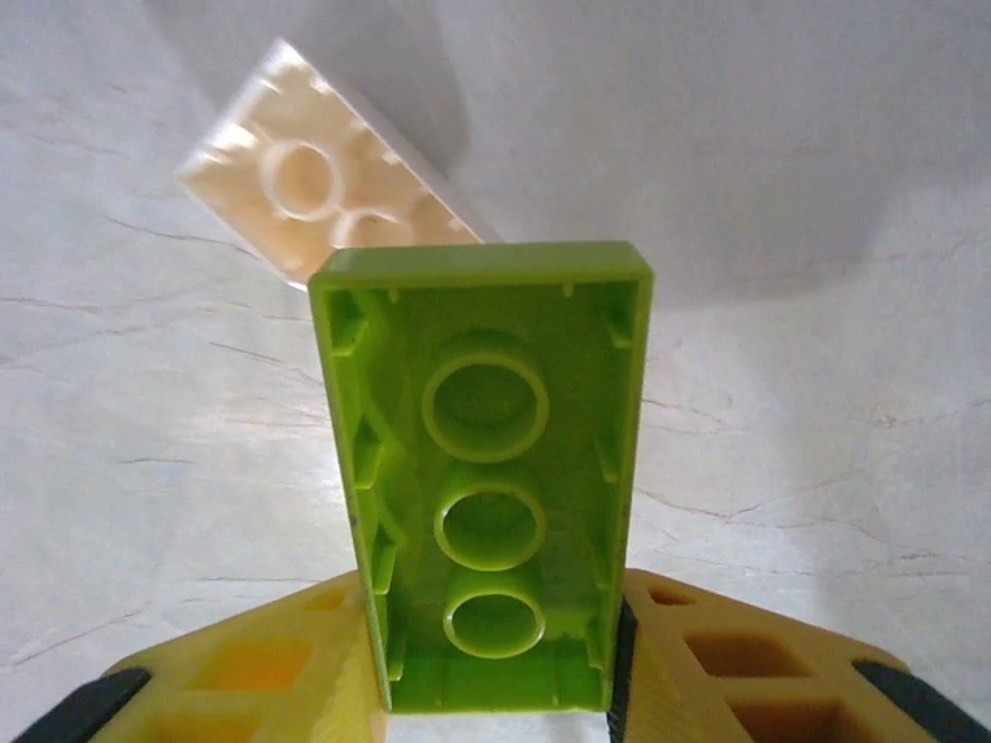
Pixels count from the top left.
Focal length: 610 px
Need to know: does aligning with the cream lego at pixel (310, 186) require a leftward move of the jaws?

yes

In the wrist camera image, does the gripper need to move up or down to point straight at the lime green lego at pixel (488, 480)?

up

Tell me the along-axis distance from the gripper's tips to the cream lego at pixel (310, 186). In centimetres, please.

4.3 centimetres

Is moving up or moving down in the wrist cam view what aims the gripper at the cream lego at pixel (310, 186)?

up

